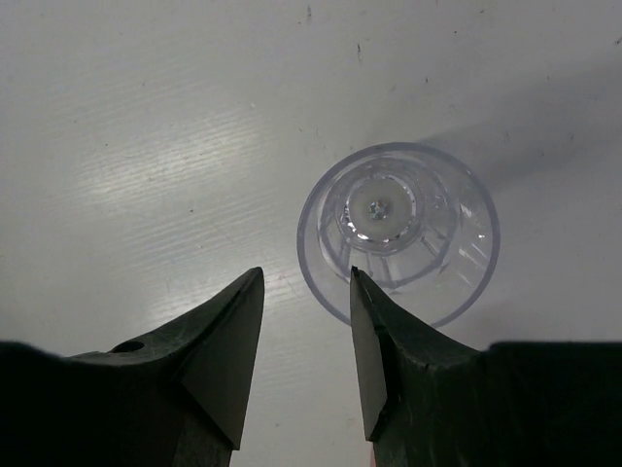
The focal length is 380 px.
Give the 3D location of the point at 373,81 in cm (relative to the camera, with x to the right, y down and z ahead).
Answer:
(3.3, -8.9, 22.6)

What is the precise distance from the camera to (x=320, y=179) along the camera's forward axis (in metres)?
0.242

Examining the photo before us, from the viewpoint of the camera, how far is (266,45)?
225 millimetres

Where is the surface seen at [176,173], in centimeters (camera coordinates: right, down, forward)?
(-9.3, -3.7, 24.8)

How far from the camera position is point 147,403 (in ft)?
0.175

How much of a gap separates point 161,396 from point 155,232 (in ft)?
0.722

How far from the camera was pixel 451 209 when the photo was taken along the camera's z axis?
24.0 centimetres

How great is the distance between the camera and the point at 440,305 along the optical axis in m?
0.256

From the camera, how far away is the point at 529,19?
0.697ft

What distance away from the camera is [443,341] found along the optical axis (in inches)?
3.14

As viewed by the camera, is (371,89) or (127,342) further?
(371,89)

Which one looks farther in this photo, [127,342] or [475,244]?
[475,244]

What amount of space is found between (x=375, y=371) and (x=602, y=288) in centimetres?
23.7

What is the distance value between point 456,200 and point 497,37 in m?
0.096

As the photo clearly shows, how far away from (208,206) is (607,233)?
0.255 meters

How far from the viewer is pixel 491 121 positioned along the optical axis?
0.743ft

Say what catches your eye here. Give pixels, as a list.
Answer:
- upright glass (398, 229)

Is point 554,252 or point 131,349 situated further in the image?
point 554,252
